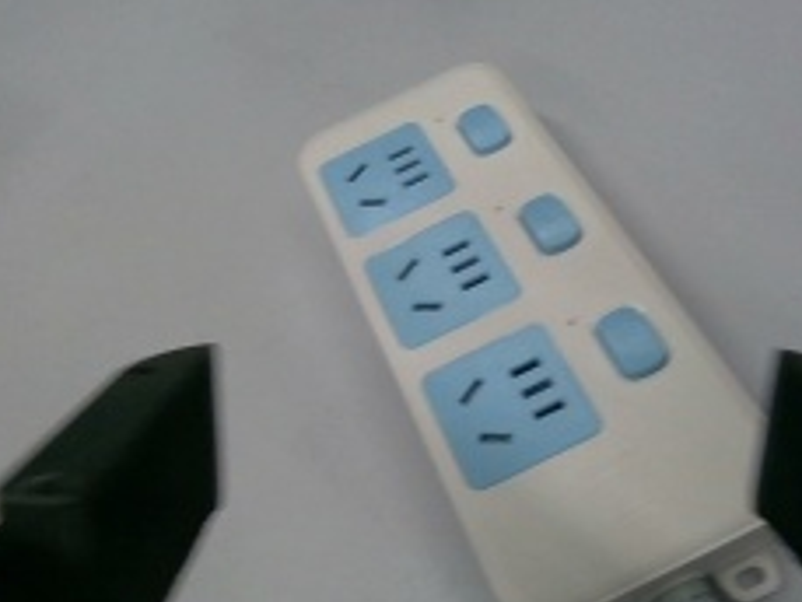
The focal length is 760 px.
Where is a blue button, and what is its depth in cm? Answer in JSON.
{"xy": [628, 334], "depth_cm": 18.2}
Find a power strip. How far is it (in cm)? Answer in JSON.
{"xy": [586, 414], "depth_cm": 17.6}
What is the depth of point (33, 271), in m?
0.289
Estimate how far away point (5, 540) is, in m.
0.065
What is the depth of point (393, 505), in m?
0.207
